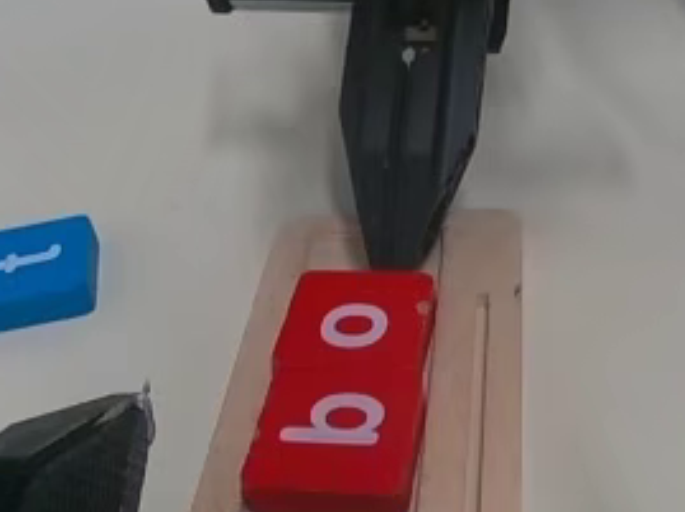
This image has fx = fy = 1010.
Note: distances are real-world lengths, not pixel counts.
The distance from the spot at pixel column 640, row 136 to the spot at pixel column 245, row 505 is 156 mm.
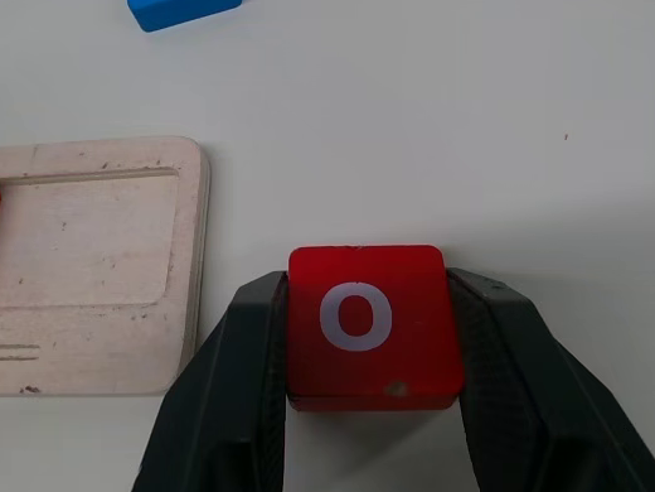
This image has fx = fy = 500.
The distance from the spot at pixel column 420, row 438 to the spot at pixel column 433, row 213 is 53 mm.
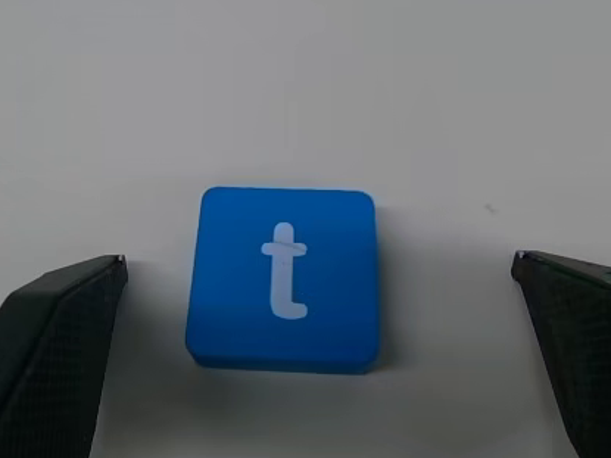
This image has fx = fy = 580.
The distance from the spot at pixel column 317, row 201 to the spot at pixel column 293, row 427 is 41 mm.
